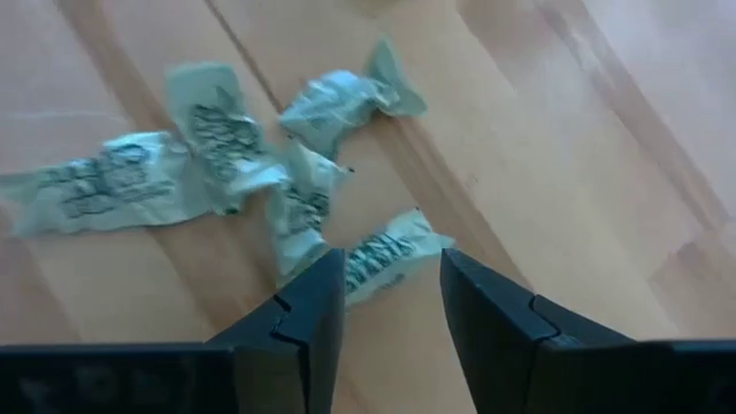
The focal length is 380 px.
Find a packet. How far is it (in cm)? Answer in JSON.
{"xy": [395, 251], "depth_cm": 12.0}
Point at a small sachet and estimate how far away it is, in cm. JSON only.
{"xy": [300, 199], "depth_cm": 11.9}
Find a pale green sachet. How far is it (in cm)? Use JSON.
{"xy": [334, 107], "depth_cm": 12.6}
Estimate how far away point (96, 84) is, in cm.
12.4
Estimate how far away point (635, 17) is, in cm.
17.3
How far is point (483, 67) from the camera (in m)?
0.153
